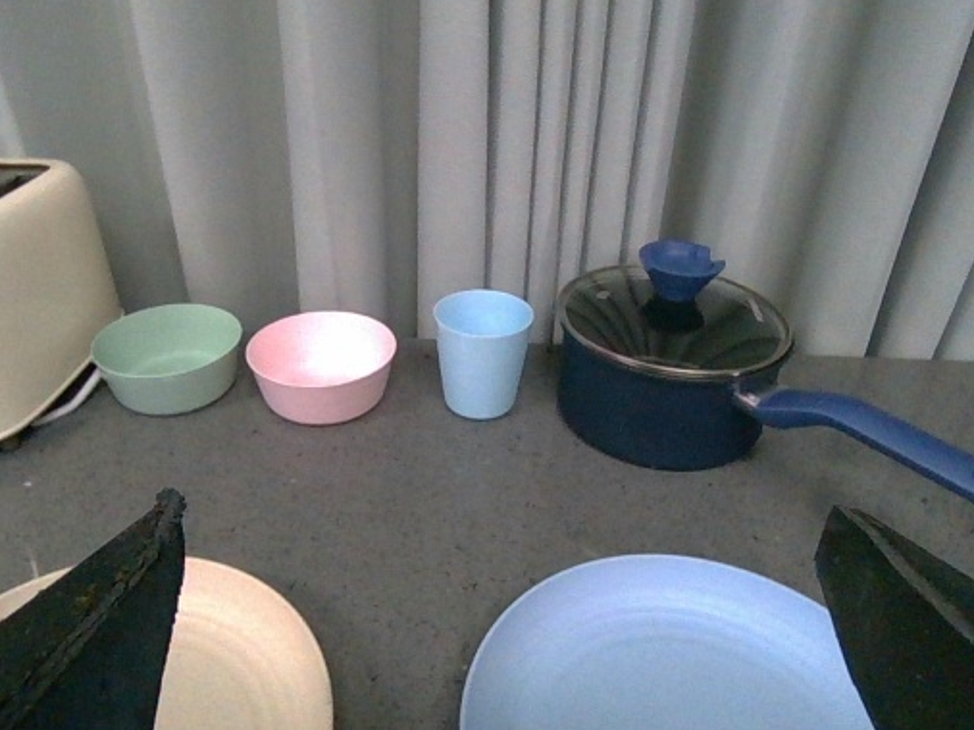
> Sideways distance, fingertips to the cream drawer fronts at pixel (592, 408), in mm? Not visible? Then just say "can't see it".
can't see it
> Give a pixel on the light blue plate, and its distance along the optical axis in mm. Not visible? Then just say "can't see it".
(672, 696), 380mm
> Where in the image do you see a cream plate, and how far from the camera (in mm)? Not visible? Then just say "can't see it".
(230, 703), 365mm
